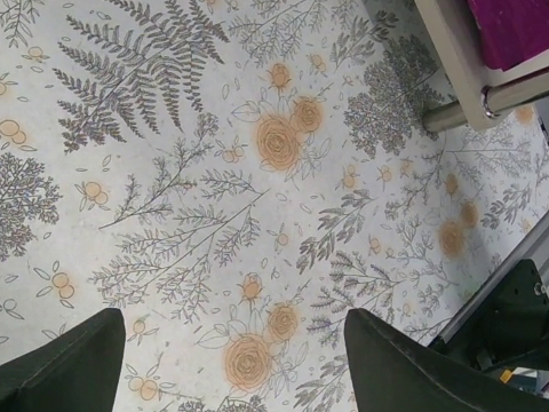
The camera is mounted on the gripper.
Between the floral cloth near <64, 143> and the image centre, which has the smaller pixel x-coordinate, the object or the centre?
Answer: the object
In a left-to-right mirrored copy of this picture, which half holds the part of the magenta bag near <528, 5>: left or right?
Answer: left
